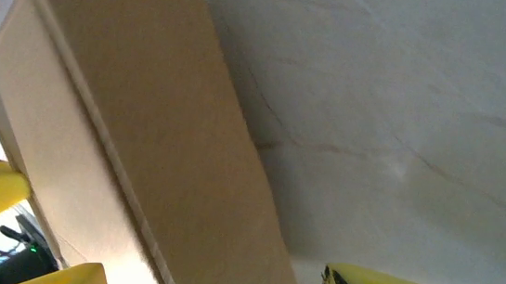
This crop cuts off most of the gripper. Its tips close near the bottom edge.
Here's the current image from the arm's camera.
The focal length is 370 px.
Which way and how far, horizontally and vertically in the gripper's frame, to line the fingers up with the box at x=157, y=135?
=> Left: 1.5 cm and up: 3.3 cm
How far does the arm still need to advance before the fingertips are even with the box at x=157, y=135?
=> 1.7 cm
